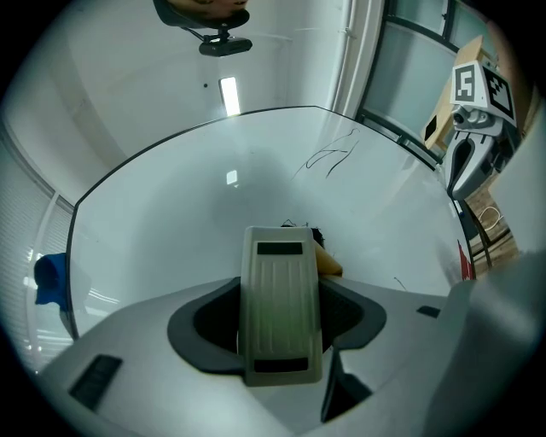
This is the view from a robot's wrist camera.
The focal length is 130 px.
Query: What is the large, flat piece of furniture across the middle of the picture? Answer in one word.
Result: Table
Query: What's the camera's distance to the point @ (281, 306)? Use centimetres. No need to be exact. Number only.
Result: 8
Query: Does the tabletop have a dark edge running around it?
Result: Yes, a dark edge runs around the tabletop.
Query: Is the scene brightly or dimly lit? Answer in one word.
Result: Brightly
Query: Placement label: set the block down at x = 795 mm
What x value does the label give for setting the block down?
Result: The label gives an x value of 795 mm.
